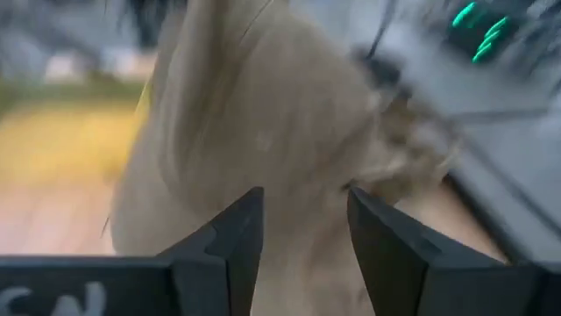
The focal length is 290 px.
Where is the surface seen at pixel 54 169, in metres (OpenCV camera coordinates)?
(-0.322, 0.020, 0.405)

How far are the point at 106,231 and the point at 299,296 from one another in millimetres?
241

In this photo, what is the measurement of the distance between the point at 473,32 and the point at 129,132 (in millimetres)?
3393

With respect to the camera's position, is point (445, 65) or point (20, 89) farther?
point (445, 65)

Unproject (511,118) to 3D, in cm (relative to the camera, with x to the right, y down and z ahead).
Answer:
(172.1, -28.2, 208.3)

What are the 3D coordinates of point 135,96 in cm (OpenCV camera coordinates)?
(-27.1, -11.3, 53.5)

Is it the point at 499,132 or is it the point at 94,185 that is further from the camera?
the point at 499,132

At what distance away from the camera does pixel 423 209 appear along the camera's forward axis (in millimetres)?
388

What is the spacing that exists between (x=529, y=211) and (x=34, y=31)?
2.01 metres

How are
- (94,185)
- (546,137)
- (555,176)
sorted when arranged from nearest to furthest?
(94,185)
(555,176)
(546,137)

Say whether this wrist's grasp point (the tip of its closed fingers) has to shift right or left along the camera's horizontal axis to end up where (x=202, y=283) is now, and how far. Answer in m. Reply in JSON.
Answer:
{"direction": "left", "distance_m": 0.023}

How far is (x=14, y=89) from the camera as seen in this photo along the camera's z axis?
0.48 metres

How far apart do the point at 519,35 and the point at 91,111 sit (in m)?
3.42

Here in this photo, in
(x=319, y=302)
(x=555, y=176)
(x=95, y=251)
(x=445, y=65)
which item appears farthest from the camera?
(x=445, y=65)

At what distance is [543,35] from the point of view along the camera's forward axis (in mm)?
2479

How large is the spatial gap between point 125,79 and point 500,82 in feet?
9.91

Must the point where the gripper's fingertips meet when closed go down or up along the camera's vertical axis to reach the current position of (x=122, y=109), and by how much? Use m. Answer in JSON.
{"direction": "up", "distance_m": 0.104}

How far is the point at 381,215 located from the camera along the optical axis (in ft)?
0.26

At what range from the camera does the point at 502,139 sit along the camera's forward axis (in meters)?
1.89

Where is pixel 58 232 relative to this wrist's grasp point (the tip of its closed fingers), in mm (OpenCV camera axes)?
(-272, 72, 225)

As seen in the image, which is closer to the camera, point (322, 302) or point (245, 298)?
point (245, 298)

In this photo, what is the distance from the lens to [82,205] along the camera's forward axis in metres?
0.36

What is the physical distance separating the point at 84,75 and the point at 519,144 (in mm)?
2354

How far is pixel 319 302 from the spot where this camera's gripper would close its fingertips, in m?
0.21

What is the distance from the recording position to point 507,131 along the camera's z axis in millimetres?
1951

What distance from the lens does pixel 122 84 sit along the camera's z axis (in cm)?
52.1

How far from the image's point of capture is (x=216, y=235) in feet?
0.22
